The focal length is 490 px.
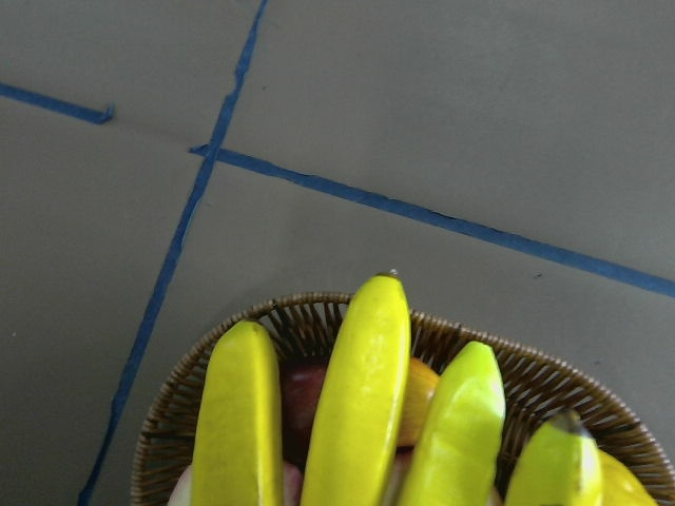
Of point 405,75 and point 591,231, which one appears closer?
point 591,231

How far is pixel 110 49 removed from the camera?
37.9 centimetres

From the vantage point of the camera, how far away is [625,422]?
26.5 centimetres

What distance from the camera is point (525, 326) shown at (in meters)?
0.318

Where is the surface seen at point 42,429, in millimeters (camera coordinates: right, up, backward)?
(-210, -127, -345)

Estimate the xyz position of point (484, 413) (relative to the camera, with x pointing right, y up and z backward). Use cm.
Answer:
(6.7, -7.4, -22.3)

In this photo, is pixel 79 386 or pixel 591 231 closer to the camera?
pixel 591 231

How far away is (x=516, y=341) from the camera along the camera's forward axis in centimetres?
31.8

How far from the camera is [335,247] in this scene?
0.339 meters

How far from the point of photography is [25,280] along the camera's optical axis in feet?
1.185

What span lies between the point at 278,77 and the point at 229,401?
23.6cm

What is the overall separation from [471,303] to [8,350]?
0.333 meters

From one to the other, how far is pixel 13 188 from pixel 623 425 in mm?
444

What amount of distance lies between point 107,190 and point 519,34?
1.049 ft

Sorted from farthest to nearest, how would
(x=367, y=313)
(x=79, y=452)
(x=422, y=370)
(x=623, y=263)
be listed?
(x=79, y=452) → (x=623, y=263) → (x=422, y=370) → (x=367, y=313)

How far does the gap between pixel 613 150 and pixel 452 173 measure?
10.7cm

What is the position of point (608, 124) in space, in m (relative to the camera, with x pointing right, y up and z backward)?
(0.182, 0.086, -0.329)

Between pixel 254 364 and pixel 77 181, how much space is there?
22.4 centimetres

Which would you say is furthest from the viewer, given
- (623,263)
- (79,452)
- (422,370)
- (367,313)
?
(79,452)

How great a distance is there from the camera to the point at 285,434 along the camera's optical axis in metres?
0.260

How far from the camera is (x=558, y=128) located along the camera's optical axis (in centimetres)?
33.3

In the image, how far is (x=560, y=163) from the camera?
1.081 ft

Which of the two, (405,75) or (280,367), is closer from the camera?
(280,367)
